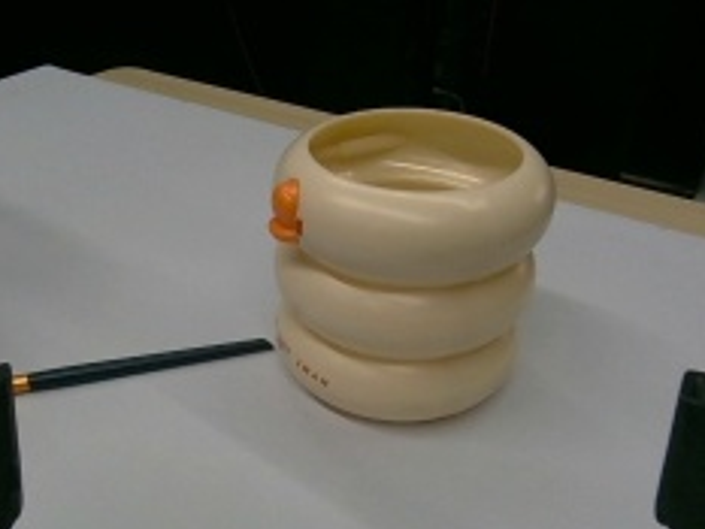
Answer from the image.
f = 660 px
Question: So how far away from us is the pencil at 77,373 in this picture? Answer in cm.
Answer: 29.0

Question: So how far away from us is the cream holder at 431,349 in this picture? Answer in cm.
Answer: 23.4

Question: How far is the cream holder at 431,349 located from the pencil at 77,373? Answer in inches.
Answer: 6.0

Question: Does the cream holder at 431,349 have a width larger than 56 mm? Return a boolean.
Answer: True

